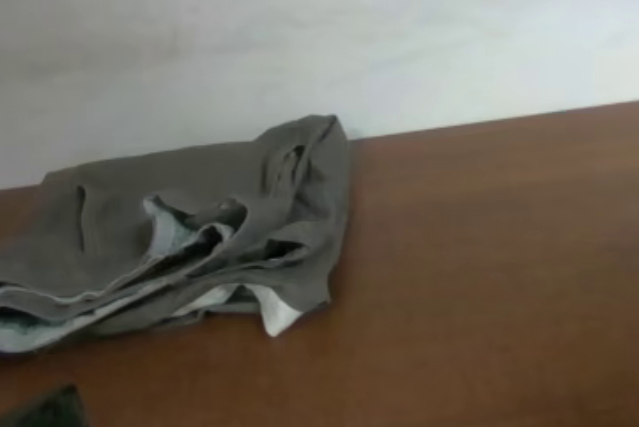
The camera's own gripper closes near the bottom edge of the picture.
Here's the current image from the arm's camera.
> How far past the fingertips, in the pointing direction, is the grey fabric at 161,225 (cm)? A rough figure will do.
roughly 28 cm
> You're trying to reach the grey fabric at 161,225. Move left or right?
left
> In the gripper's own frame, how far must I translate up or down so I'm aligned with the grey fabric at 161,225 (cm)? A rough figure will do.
12 cm down
